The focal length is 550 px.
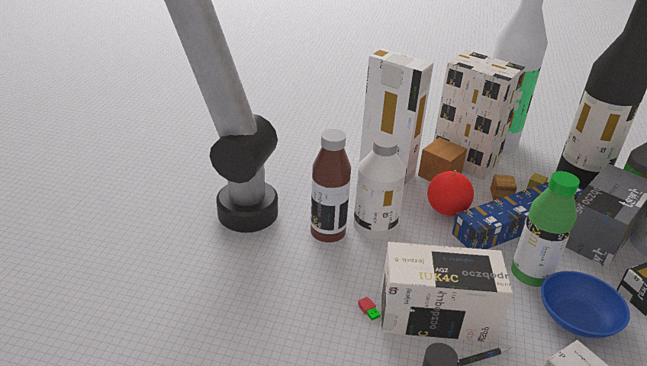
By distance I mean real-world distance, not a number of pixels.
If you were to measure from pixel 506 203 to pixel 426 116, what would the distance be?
315 mm

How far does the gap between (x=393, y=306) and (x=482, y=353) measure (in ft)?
0.353

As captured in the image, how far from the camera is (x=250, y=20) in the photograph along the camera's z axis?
138.9 cm

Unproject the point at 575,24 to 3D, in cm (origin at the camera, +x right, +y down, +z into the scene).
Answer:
(66.5, -41.7, 145.9)

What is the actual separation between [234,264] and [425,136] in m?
0.437

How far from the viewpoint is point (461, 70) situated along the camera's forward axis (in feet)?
2.624

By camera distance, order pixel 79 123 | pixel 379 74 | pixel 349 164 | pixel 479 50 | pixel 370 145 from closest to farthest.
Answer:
pixel 349 164
pixel 379 74
pixel 370 145
pixel 79 123
pixel 479 50

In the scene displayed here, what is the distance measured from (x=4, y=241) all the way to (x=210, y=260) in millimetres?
269

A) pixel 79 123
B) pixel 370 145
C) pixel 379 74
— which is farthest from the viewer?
pixel 79 123

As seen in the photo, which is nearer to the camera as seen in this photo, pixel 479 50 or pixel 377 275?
pixel 377 275

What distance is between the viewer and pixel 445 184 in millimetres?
757

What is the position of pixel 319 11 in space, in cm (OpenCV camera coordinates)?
(-1.1, -45.3, 146.4)

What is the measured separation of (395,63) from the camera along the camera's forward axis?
75.1 cm

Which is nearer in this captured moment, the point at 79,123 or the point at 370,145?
the point at 370,145

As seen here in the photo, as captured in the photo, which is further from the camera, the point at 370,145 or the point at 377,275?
the point at 370,145

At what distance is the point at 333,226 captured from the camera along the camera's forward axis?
71.8 cm

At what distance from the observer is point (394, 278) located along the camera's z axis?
574 millimetres

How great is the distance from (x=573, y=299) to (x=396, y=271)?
0.241m

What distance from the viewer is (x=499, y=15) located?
1495 millimetres

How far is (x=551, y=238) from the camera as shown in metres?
0.636

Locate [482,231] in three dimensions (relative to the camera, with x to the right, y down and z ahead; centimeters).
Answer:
(20.3, 6.2, 70.6)

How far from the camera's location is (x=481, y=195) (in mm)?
831

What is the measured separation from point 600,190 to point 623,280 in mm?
122
